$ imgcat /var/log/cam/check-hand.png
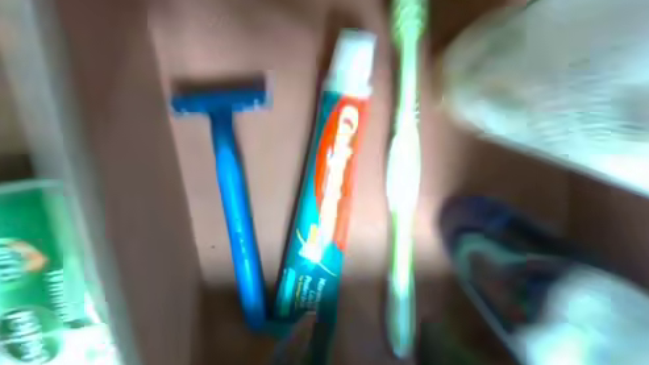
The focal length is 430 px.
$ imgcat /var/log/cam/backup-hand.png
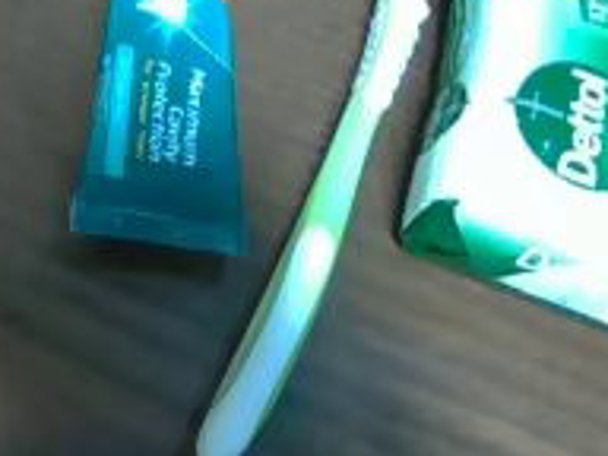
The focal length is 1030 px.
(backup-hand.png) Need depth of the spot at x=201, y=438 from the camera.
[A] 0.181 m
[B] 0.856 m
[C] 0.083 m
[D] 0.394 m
[A]
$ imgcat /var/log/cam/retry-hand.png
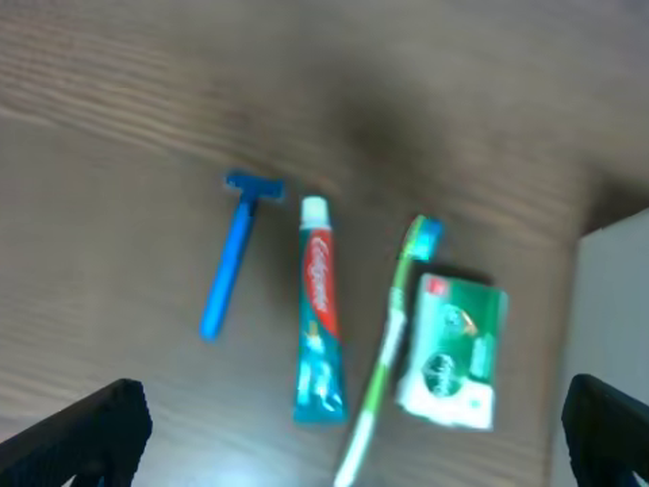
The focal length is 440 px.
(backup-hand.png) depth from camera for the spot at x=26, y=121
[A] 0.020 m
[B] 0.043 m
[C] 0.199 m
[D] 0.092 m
[C]
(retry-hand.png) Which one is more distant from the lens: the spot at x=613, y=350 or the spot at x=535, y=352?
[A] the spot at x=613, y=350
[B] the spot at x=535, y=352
[B]
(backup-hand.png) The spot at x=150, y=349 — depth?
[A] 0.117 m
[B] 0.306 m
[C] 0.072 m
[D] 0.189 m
[D]
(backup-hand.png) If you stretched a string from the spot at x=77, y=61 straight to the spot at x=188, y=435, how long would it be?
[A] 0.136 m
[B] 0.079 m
[B]
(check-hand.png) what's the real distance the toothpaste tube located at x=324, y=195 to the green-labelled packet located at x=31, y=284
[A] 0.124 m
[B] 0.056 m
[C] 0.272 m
[A]
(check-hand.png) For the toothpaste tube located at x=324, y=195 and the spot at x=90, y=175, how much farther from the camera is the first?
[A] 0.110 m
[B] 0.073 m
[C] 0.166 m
[B]
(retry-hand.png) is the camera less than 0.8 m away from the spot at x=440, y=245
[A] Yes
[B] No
[A]
